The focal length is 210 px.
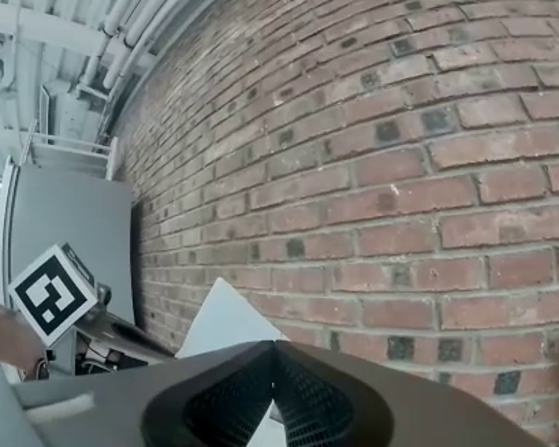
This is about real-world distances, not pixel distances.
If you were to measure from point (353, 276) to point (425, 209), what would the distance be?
0.509 ft

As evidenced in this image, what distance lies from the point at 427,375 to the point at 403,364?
42mm

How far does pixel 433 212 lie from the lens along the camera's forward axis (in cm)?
26.9

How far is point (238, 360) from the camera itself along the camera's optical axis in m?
0.076

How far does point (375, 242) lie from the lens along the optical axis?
31.4cm

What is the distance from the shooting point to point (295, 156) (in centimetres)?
41.9

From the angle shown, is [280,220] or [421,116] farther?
[280,220]

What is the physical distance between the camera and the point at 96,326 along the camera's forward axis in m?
0.161

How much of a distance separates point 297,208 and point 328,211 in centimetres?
6.6

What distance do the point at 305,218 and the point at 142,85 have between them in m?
1.829

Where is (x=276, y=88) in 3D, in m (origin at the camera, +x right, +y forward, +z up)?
(-0.006, 0.472, 0.335)

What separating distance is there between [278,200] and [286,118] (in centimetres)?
18.8

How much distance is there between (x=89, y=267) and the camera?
63.7 centimetres

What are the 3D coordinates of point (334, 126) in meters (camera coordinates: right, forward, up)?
(0.103, 0.376, 0.186)

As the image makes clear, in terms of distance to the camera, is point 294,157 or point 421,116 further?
point 294,157

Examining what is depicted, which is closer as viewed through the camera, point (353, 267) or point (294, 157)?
point (353, 267)

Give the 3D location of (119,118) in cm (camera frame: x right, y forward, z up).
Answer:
(-160.5, 170.4, 110.6)

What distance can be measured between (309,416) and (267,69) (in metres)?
0.666

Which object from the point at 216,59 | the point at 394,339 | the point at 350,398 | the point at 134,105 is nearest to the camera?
the point at 350,398

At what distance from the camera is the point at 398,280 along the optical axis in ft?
0.936

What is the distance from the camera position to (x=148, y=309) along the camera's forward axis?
31.59 inches

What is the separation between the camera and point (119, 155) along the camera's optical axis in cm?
139.6

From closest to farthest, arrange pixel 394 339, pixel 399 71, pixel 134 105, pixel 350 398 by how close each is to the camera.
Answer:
pixel 350 398 → pixel 394 339 → pixel 399 71 → pixel 134 105
